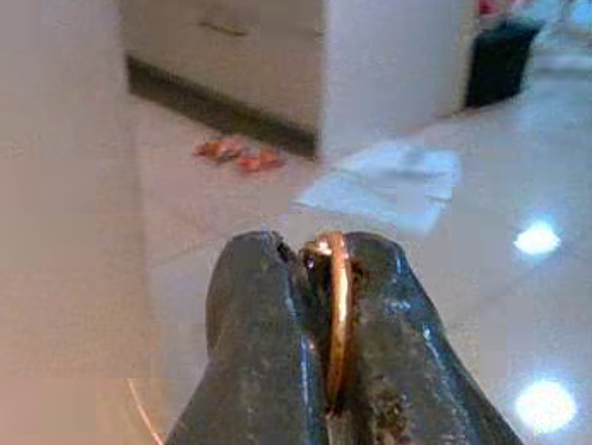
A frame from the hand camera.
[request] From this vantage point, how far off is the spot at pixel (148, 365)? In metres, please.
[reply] Close to 0.769 metres.
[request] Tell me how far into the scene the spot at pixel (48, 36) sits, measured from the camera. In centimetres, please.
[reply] Maybe 55.0 centimetres.
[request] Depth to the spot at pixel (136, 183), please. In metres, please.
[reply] I'd estimate 0.671 metres.
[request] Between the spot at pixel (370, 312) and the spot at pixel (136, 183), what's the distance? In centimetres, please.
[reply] ~61.7 centimetres
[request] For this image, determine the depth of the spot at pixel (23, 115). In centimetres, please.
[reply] I'd say 56.0 centimetres.
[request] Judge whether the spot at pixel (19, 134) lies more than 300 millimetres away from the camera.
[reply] Yes
